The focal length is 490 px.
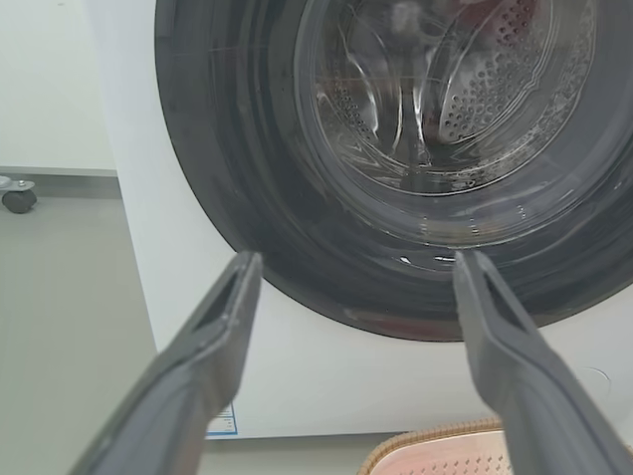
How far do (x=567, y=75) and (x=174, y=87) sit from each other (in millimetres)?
334

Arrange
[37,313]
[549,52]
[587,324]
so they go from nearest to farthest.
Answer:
[549,52], [587,324], [37,313]

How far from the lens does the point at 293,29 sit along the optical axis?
36.4 cm

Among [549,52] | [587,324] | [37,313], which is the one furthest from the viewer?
[37,313]

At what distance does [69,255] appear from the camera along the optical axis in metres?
0.984

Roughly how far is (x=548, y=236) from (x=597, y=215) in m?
0.048

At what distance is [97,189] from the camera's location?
45.70 inches

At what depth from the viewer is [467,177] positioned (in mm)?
470

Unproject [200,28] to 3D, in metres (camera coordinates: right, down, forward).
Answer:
(-0.080, -0.147, 0.349)

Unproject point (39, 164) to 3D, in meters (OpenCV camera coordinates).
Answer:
(-0.567, -0.149, 1.035)

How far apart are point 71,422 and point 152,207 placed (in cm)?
38.3

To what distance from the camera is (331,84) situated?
1.352ft

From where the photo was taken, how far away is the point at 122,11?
1.209ft

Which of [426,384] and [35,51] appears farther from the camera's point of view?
[35,51]

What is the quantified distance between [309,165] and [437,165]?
12.9cm

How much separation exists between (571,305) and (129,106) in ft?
1.447

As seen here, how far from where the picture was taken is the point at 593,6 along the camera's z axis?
1.232 ft

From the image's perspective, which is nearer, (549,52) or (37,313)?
(549,52)

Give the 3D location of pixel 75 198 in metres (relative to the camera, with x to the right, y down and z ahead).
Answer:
(-0.553, -0.089, 1.158)

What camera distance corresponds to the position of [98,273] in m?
0.937

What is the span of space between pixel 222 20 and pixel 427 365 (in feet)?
1.350

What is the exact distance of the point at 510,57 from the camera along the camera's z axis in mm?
416

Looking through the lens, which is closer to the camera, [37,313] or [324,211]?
[324,211]
